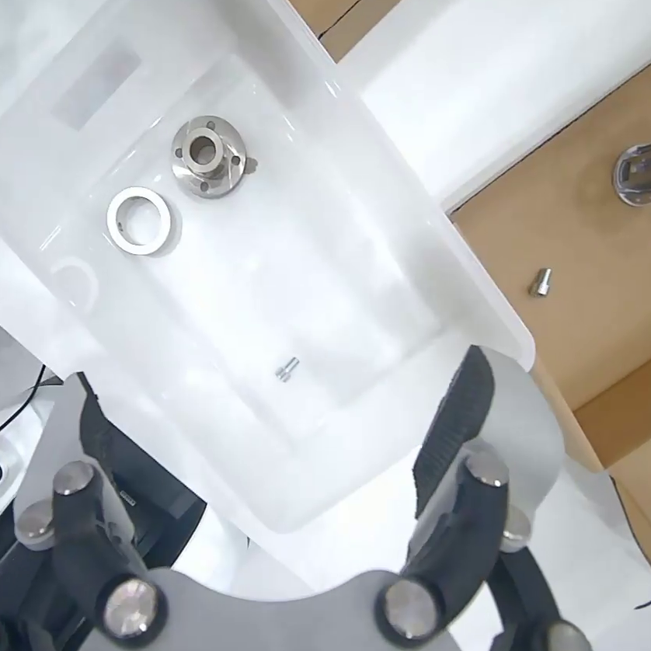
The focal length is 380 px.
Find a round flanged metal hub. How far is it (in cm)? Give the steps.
Pixel: (208, 147)
Endpoints: (208, 116), (208, 197)
Apparent size = 197 - 116 = 81 px
Physical size: about 6.1 cm
Depth = focal length * physical size / apparent size = 380 * 6.1 / 81 = 28.6 cm
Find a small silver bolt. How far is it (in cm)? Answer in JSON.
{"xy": [132, 605], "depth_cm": 5.6}
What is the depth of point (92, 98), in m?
0.224
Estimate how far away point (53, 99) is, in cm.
20.5
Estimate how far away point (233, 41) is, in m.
0.243
